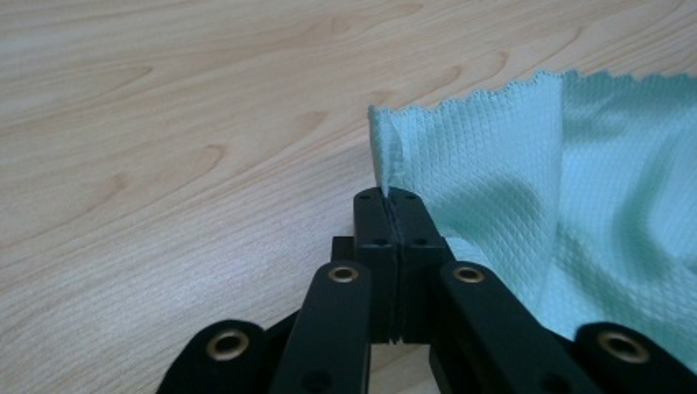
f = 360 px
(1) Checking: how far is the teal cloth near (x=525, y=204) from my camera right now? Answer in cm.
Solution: about 10.8 cm
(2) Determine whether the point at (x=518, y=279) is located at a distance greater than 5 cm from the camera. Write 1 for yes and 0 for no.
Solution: 1
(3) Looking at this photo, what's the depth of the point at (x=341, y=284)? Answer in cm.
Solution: about 6.8 cm
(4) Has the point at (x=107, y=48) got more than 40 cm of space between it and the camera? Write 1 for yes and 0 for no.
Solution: 0
